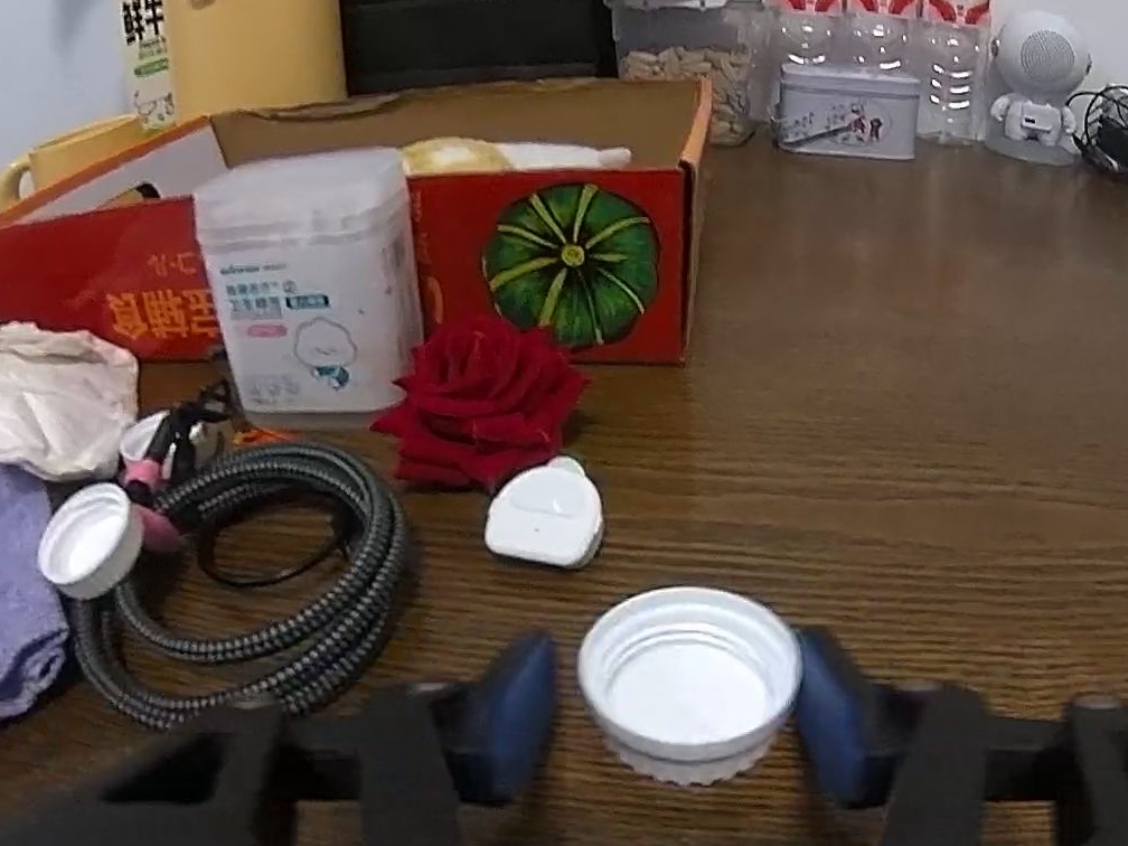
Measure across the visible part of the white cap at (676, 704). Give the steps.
True span ≈ 3.5 cm
Endpoints: (654, 776), (713, 589)
Span in the image = sqrt((713 - 654)^2 + (776 - 589)^2) = 196 px
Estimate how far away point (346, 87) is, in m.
0.62
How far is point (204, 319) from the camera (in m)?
0.28
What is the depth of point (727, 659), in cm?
13.6
